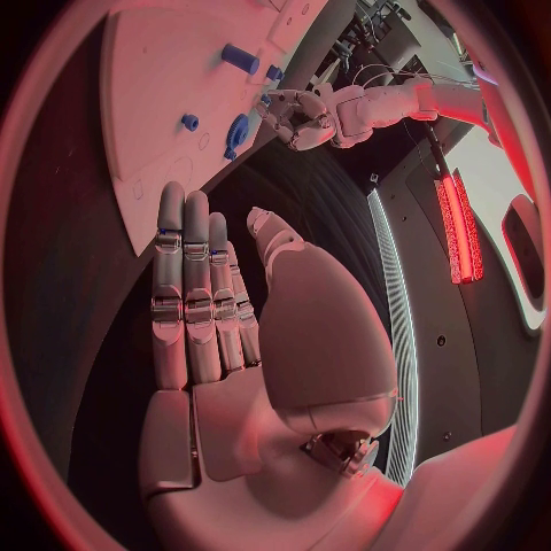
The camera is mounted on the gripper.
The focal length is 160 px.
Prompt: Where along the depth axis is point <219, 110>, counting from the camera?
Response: About 0.6 ft

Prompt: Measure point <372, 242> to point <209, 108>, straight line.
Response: About 7.0 ft

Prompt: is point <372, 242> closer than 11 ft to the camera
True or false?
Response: True

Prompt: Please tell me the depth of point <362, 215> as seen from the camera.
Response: About 6.1 ft

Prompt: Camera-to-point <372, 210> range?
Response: About 7.5 ft

